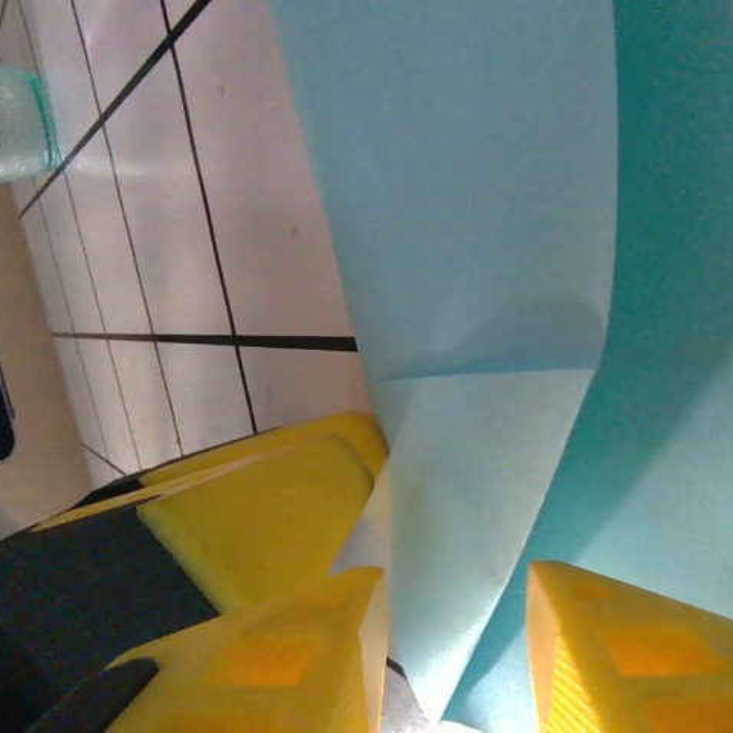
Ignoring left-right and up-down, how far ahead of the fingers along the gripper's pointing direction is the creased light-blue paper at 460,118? Looks like 5.1 cm.
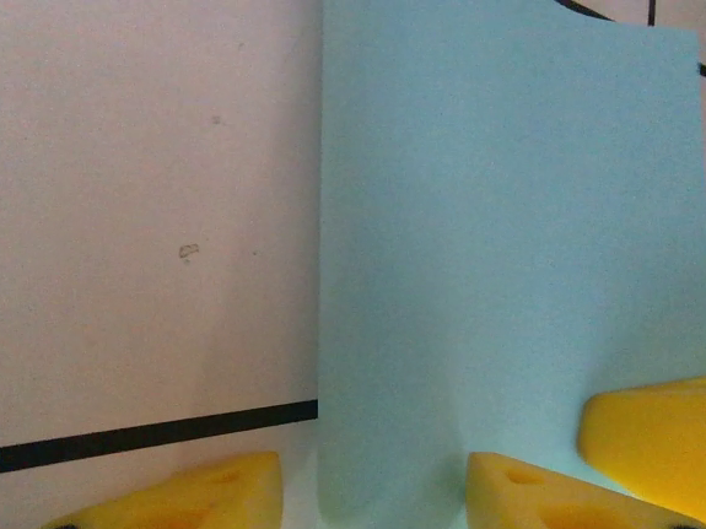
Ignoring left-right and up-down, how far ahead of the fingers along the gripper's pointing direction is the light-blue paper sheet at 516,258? Looks like 3.6 cm.
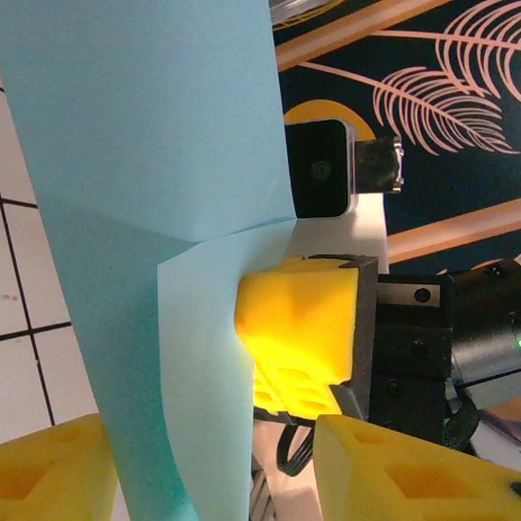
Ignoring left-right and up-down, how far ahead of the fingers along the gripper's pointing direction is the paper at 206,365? Looks like 0.8 cm.
